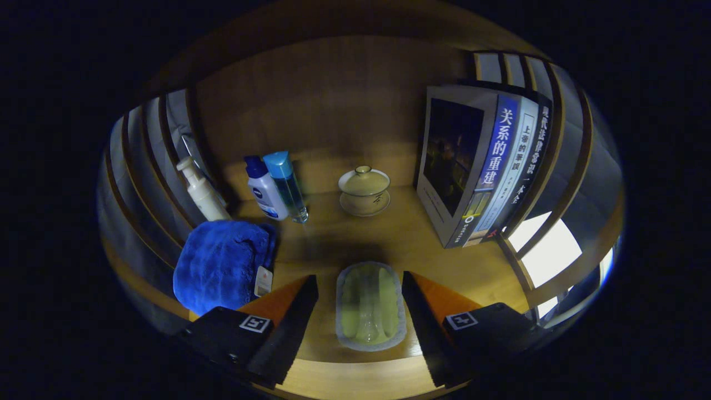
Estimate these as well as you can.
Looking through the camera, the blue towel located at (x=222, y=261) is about 7.1 inches away.
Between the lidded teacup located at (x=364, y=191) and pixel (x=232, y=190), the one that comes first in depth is the lidded teacup located at (x=364, y=191).
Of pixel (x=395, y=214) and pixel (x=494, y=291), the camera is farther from pixel (x=395, y=214).
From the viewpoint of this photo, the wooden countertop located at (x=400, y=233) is 11.8 inches away.
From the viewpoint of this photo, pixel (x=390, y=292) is 7.4 inches away.
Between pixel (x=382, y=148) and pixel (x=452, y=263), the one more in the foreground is pixel (x=452, y=263).
